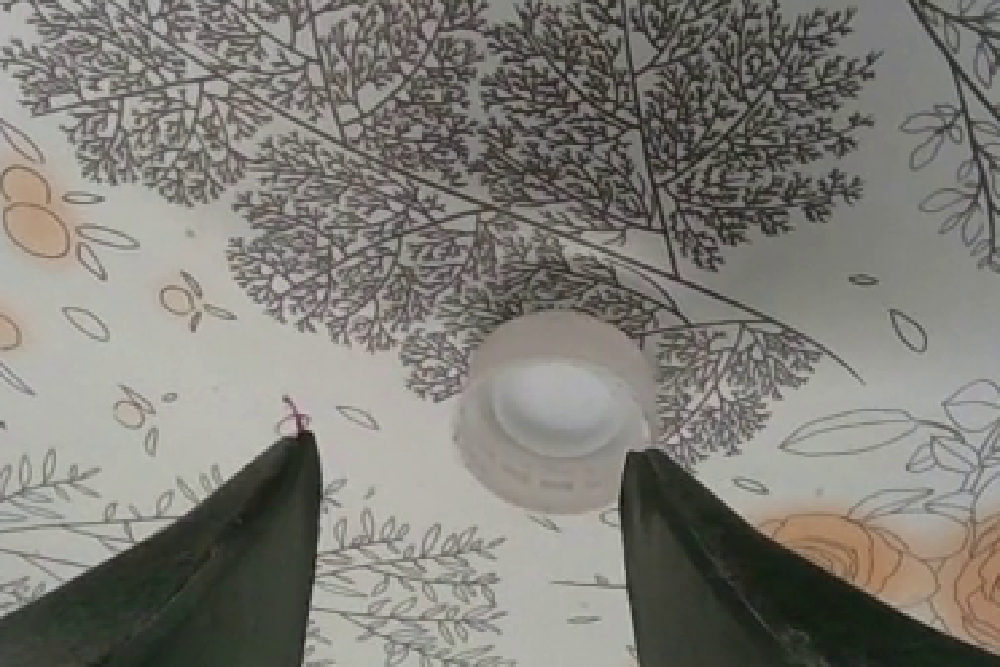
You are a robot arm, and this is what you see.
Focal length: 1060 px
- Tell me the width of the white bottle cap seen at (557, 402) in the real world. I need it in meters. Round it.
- roughly 0.03 meters
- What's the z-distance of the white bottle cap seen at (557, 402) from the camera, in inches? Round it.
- roughly 7 inches
